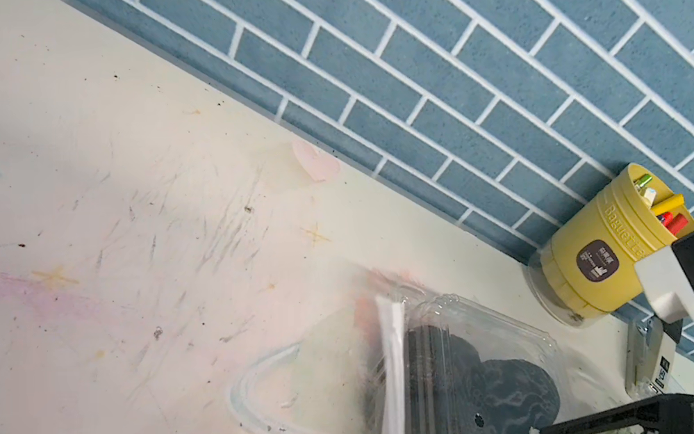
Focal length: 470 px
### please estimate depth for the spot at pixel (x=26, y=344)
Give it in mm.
272

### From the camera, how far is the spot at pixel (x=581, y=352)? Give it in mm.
517

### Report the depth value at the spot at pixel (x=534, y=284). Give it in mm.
550

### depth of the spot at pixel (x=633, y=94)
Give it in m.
0.460

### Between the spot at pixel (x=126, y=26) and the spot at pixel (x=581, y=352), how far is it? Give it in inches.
22.6

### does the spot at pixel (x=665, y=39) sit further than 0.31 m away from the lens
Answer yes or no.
Yes

